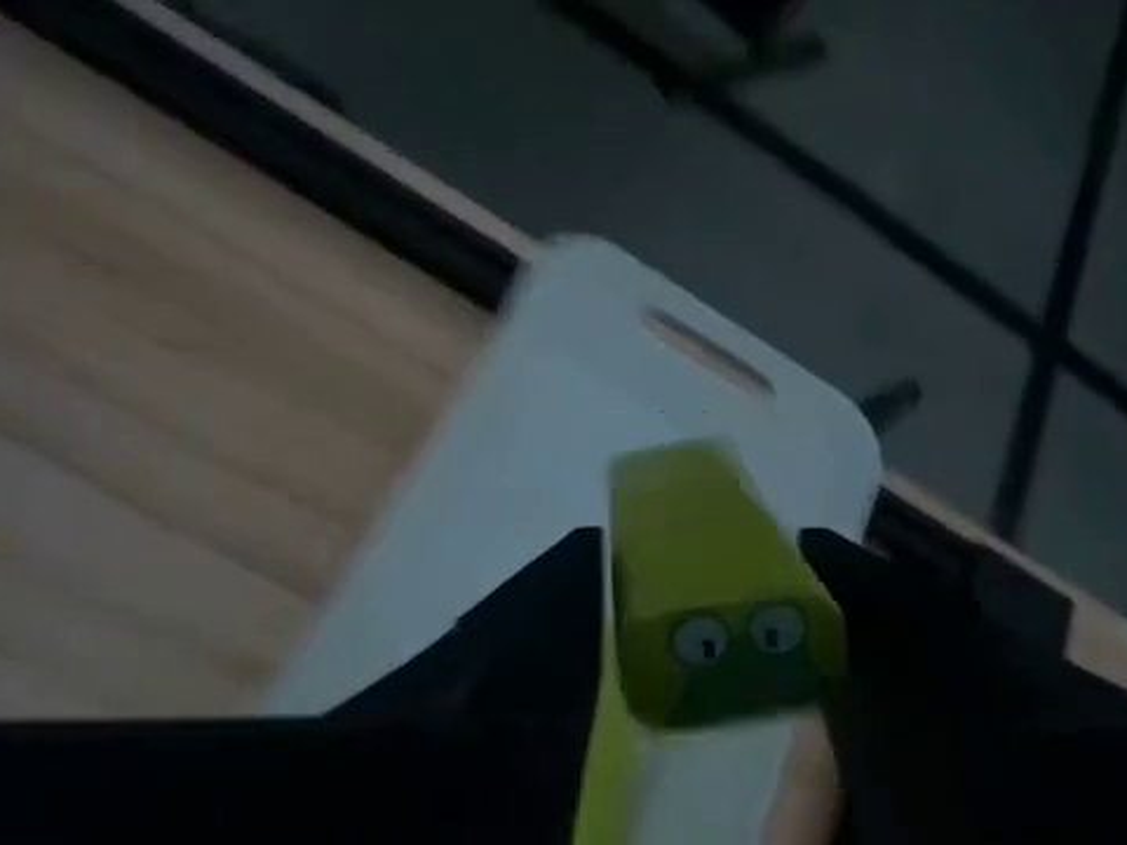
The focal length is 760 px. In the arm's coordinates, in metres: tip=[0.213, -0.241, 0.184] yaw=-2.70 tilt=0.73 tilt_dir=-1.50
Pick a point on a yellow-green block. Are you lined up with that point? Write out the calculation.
Yellow-green block: pixel (703, 597)
Spot straight below the gripper: (706, 556)
Offset right in the image ~ -0.011 m
Offset up in the image ~ -0.008 m
Image right, in the arm's axes = (cos(yaw), sin(yaw)) = (cos(-2.70), sin(-2.70)) = (-0.904, -0.427)
Image up, in the arm's axes = (-sin(yaw), cos(yaw)) = (0.427, -0.904)
Move = offset right * image right + offset up * image up = -0.011 * (-0.904, -0.427) + (-0.008) * (0.427, -0.904) = (0.007, 0.012) m
Target = tip + move = (0.213, -0.241) + (0.007, 0.012) = (0.220, -0.229) m
Length of the move = sqrt(0.007**2 + 0.012**2) = 0.014 m
Lined up (within 0.02 m)? 0.014 < 0.02, so yes
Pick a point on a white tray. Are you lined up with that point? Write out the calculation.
White tray: pixel (578, 402)
Spot straight below the gripper: (706, 556)
Offset right in the image ~ 0.015 m (measured in the arm's xy plane; from this camera angle, the point appears left of the landing spot)
Offset up in the image ~ 0.075 m
Image right, in the arm's axes = (cos(yaw), sin(yaw)) = (cos(-2.70), sin(-2.70)) = (-0.904, -0.427)
Image up, in the arm's axes = (-sin(yaw), cos(yaw)) = (0.427, -0.904)
Move = offset right * image right + offset up * image up = 0.015 * (-0.904, -0.427) + 0.075 * (0.427, -0.904) = (0.018, -0.074) m
Target = tip + move = (0.213, -0.241) + (0.018, -0.074) = (0.231, -0.315) m
Length of the move = sqrt(0.018**2 + (-0.074)**2) = 0.076 m
Lined up (within 0.02 m)? 0.076 >= 0.02, so no
